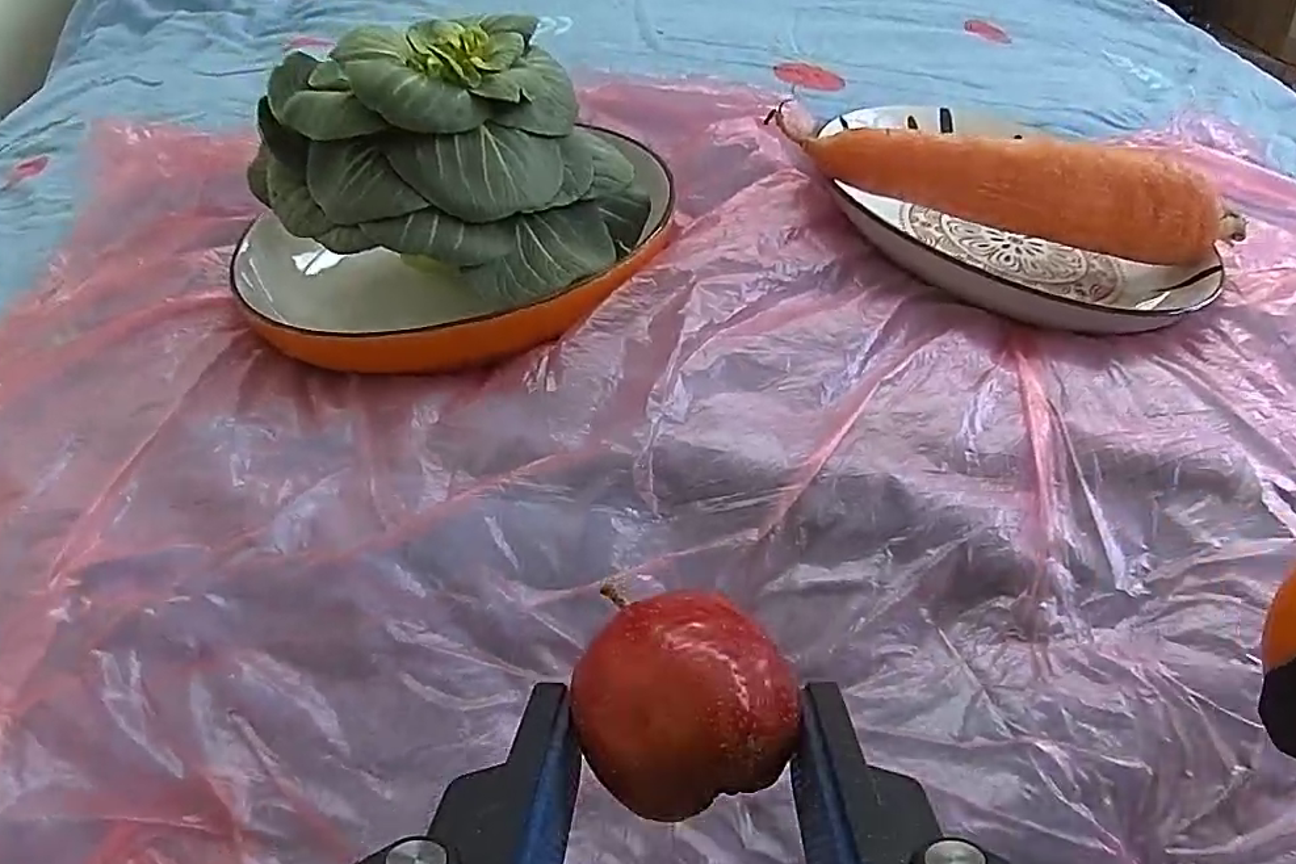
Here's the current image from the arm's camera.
Input: The dish at column 1035, row 280 lands on which side, left or right, if the image is flipped side-to-side?
Output: left
Input: Which half of the photo would a careless crop have to discard to lose the part of the dish at column 1035, row 280, right or left?
Output: right
